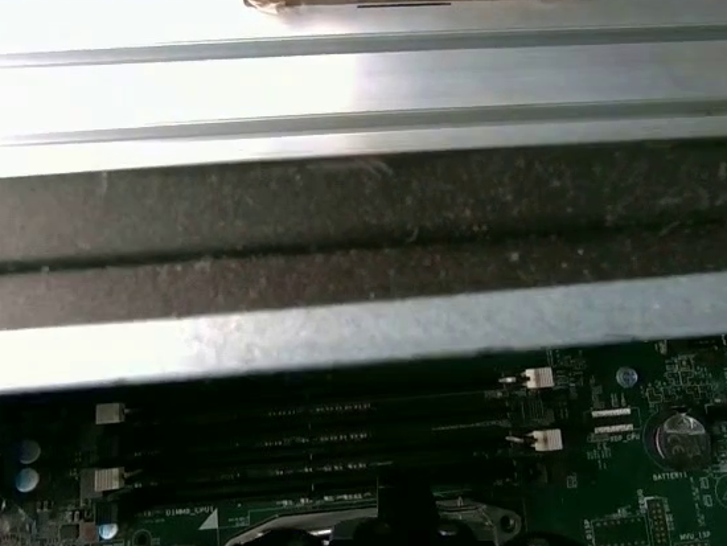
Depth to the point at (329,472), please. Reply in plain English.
The depth is 18.1 centimeters.
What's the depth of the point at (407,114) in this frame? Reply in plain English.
Roughly 23.6 centimeters.
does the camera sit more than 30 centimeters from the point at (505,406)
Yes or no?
No
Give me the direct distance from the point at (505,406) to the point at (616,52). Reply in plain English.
Best guess: 17.8 centimeters.
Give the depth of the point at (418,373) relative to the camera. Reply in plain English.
Estimated at 19.0 centimeters.
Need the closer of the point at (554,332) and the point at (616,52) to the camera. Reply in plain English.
I'd say the point at (554,332).
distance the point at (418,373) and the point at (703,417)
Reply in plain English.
It comes to 10.7 centimeters.
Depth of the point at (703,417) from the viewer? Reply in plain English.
18.9 centimeters, roughly.
